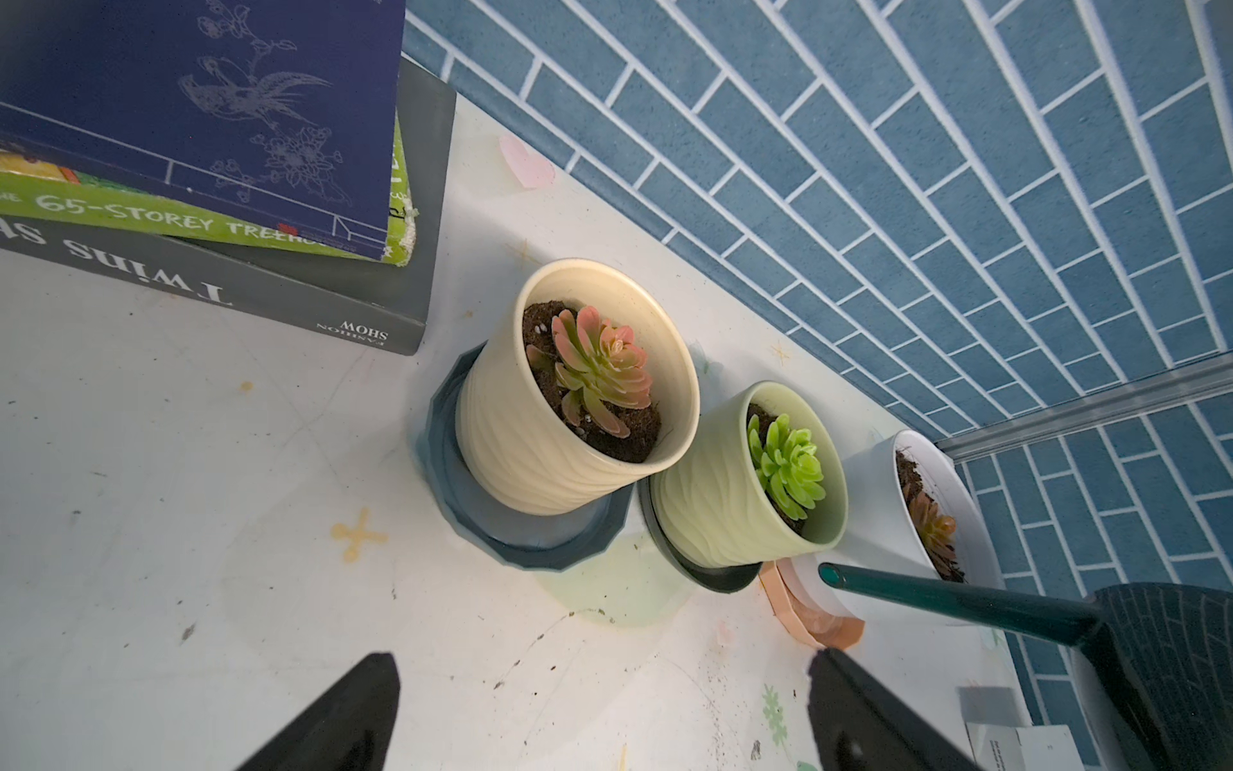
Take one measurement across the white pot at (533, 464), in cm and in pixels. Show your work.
True size: about 12.7 cm
Edges: (514, 508), (650, 296)
Size in pixels = sqrt((650 - 514)^2 + (508 - 296)^2) = 252 px
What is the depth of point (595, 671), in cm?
24.8
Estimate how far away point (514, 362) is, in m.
0.172
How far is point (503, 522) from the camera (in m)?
0.241
